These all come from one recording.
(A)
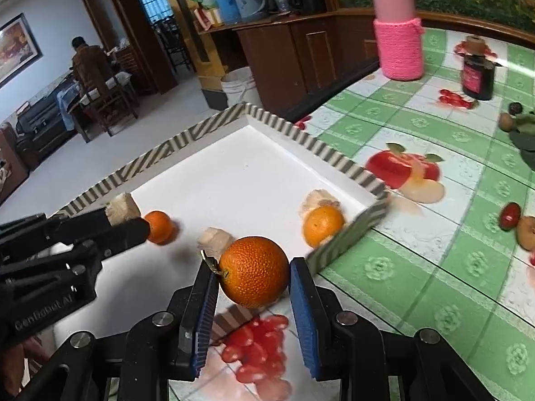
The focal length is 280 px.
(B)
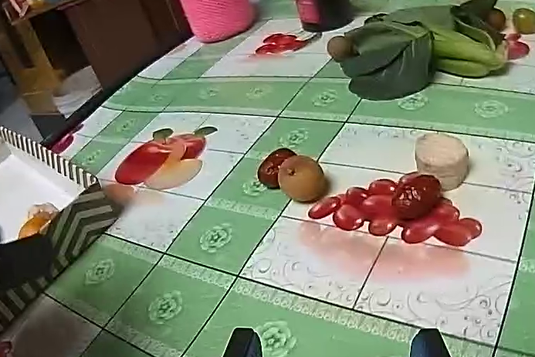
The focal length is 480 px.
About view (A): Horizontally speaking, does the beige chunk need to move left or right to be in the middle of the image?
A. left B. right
B.
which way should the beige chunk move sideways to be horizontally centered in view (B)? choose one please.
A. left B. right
A.
